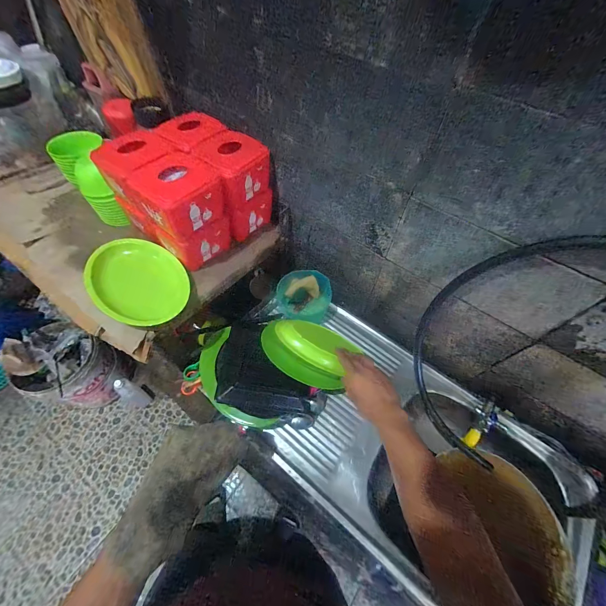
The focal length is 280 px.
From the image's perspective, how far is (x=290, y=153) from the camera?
0.560 meters

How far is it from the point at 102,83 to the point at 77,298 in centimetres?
56.5

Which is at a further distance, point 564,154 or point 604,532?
point 604,532

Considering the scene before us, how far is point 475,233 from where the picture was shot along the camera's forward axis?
43.1 centimetres

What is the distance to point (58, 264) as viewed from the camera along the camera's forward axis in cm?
58.4

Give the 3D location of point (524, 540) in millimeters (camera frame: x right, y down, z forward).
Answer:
(425, 455, 540)

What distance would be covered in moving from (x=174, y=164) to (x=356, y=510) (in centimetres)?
75.4

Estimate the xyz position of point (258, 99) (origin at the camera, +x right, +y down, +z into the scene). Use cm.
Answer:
(-8.4, -38.3, 53.1)

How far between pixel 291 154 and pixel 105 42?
52.4cm

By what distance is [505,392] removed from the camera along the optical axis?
0.618 m

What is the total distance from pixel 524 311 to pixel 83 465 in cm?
168.1

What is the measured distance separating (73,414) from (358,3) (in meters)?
1.740

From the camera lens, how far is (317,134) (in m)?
0.494

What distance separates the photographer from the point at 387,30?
13.88 inches

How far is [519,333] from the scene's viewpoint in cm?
50.7

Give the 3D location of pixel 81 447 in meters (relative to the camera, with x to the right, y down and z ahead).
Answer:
(-0.990, 0.648, 1.259)

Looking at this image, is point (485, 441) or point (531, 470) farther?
point (485, 441)

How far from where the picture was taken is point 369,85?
39.8 cm

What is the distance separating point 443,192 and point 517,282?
18.8cm

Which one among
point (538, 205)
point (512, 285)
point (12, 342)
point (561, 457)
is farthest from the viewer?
point (12, 342)

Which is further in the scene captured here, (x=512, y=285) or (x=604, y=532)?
(x=604, y=532)

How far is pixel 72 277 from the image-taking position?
0.575 metres

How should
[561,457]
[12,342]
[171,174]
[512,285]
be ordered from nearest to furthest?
[512,285] < [171,174] < [561,457] < [12,342]
